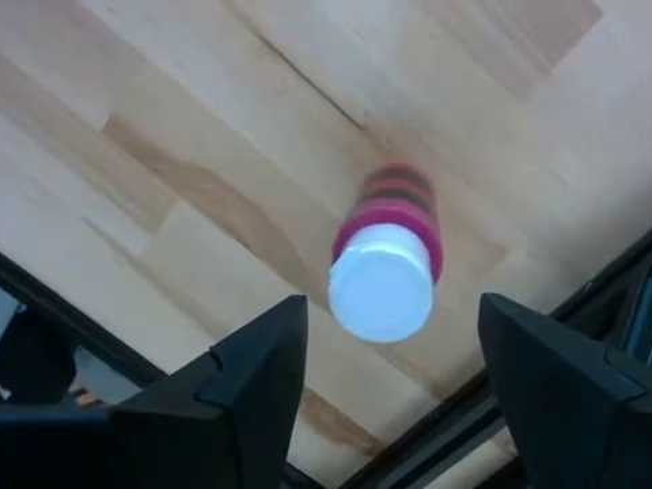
[INFO] distance from camera to the red white-capped paint bottle at (387, 258) (metres): 0.111
[INFO] pixel (614, 303) observed depth (metres): 0.180
[INFO] pixel (160, 251) minus pixel (567, 41) depth (metres): 0.071
